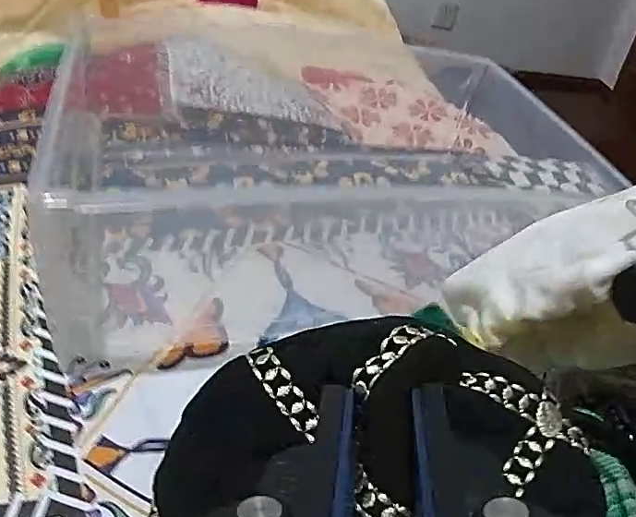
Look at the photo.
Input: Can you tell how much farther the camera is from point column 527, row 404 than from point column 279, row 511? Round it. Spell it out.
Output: four centimetres
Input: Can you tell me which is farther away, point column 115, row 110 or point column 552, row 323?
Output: point column 115, row 110
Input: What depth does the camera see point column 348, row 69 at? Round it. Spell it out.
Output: thirty-three centimetres
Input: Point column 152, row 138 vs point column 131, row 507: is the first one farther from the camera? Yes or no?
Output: yes
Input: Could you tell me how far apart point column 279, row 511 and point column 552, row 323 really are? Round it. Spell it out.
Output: fourteen centimetres
